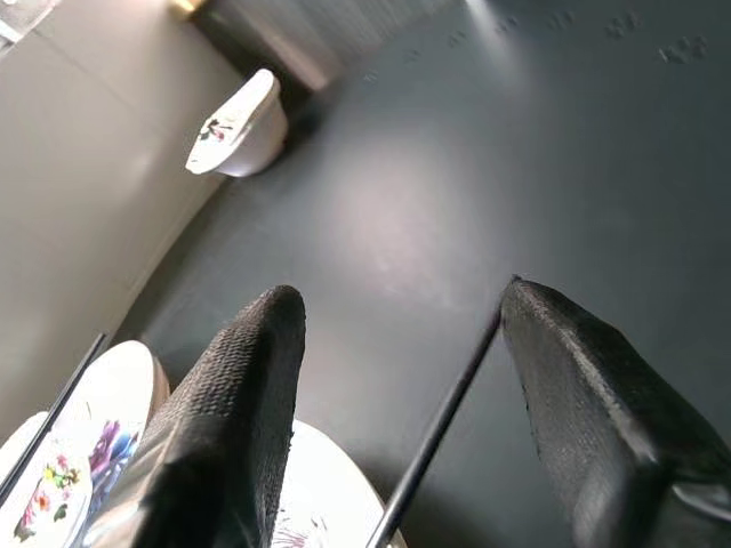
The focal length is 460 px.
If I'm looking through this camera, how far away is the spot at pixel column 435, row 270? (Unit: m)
approximately 0.250 meters
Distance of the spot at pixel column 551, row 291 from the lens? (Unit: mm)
approximately 92 millimeters
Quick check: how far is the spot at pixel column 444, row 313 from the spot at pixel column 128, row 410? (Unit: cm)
approximately 29.8 centimeters
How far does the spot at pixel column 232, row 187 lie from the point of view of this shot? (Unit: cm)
approximately 58.1 centimeters
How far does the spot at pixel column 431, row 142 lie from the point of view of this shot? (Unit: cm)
approximately 33.1 centimeters
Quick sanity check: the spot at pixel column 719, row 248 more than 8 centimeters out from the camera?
yes
